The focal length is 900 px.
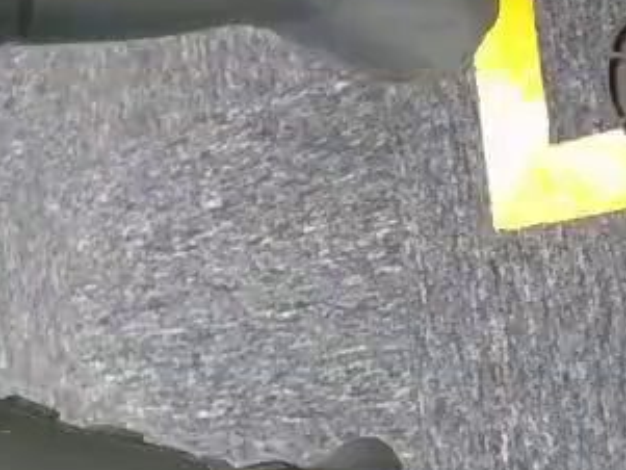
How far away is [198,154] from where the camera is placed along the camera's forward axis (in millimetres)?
1000

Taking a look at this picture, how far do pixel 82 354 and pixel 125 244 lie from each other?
15.0 centimetres

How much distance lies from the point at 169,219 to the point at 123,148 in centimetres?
11.7

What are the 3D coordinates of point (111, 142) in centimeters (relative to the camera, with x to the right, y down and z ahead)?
(-22.4, -10.5, 110.5)

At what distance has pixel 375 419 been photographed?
812mm

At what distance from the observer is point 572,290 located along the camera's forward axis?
2.229 ft

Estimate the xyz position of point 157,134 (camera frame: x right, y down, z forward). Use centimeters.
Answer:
(-16.5, -11.0, 105.0)

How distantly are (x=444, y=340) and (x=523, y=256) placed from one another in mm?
106

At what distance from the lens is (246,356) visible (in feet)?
3.054

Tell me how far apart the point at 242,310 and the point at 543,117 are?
384 mm

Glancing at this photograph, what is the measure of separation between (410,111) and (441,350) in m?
0.213

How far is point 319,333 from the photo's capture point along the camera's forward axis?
0.864 m

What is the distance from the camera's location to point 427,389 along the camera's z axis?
0.773 meters

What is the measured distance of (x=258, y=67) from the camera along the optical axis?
3.100 feet

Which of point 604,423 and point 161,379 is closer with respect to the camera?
point 604,423

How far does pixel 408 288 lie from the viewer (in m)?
0.792

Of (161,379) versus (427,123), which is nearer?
(427,123)

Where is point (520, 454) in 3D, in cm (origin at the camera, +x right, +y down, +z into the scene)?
(16.7, 17.8, 70.5)

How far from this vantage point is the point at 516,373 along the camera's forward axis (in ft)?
2.332

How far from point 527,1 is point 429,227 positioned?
20.7 centimetres
